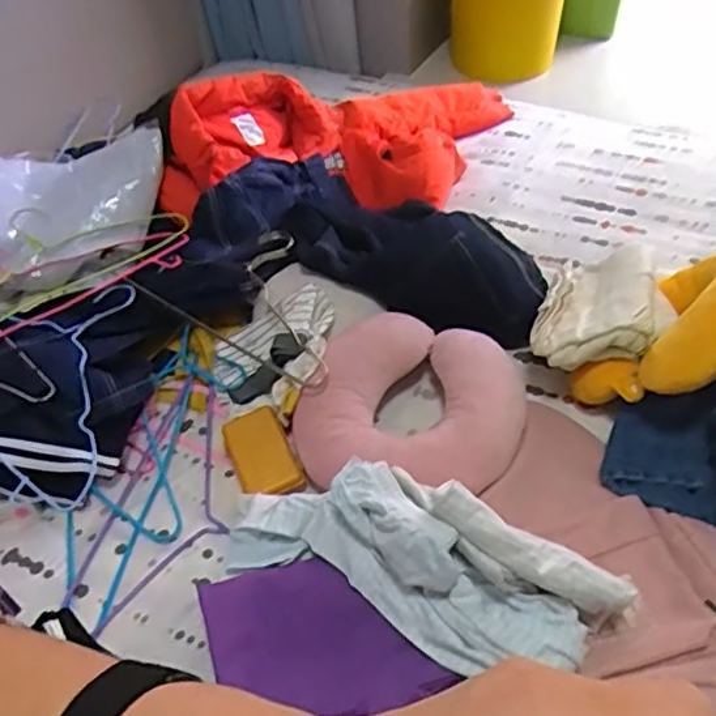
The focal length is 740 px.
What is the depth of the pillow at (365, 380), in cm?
93.0
